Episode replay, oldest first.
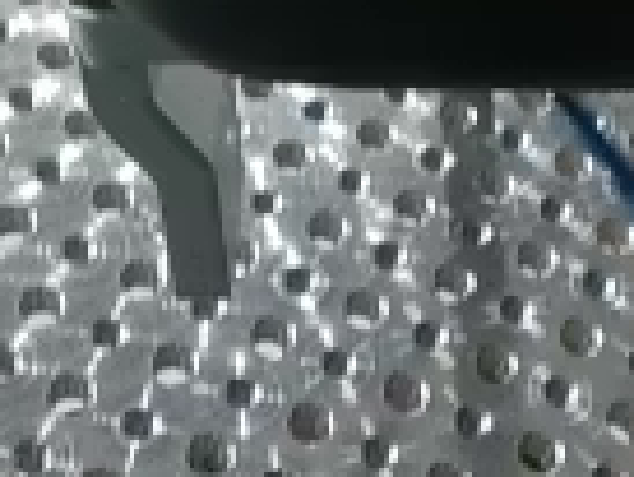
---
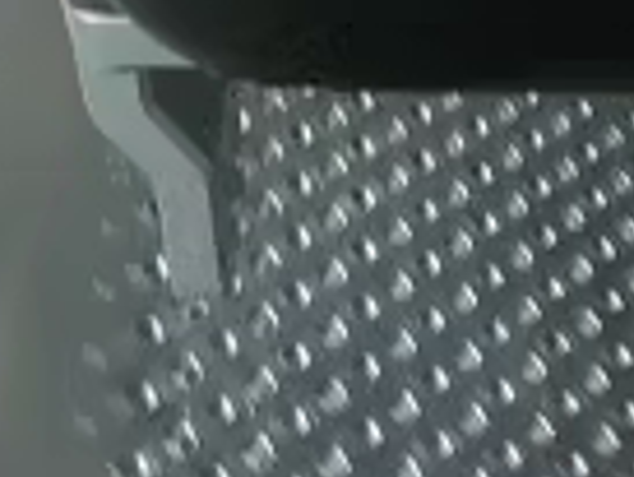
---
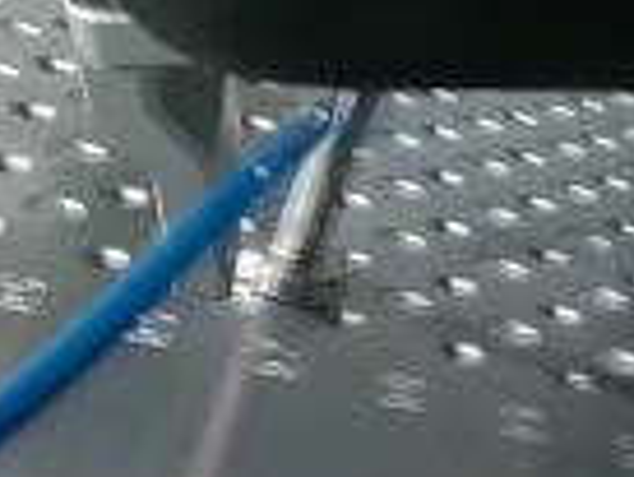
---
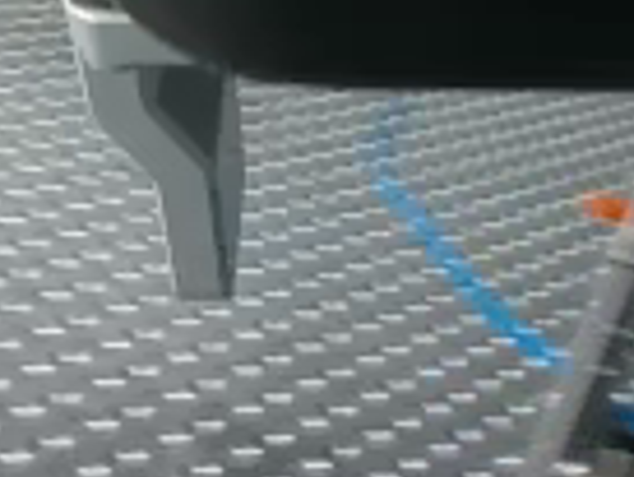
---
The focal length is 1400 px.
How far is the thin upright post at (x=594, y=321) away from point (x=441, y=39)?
12.2 centimeters
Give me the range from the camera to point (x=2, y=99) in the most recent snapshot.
54.8 centimeters
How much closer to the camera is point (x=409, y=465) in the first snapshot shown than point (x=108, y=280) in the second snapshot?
11.3 centimeters
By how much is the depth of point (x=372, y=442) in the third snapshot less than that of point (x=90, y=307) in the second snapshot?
16.9 centimeters
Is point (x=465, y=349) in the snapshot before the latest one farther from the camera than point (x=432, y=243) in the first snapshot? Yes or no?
no
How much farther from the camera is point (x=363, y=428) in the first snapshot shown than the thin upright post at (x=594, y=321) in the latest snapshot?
6.4 centimeters
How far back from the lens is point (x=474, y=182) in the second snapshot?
44.1 centimeters
